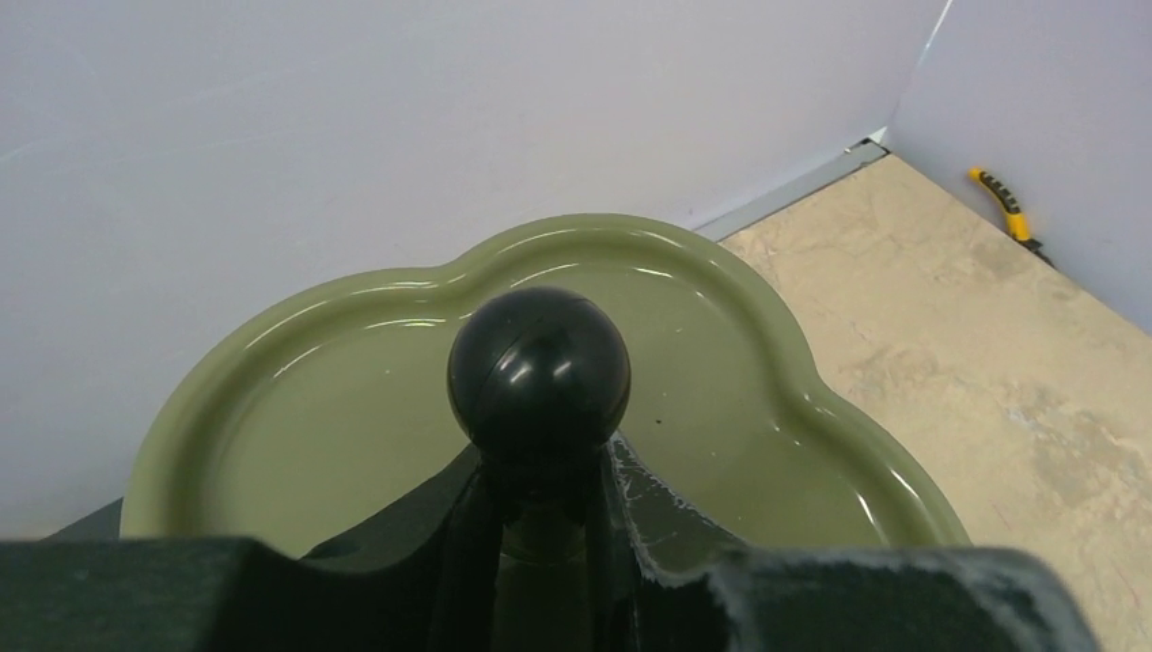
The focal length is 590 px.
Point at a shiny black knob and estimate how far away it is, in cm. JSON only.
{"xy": [538, 359], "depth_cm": 9.4}
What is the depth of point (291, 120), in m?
0.287
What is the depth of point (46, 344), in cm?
29.6
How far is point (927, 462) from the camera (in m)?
0.408
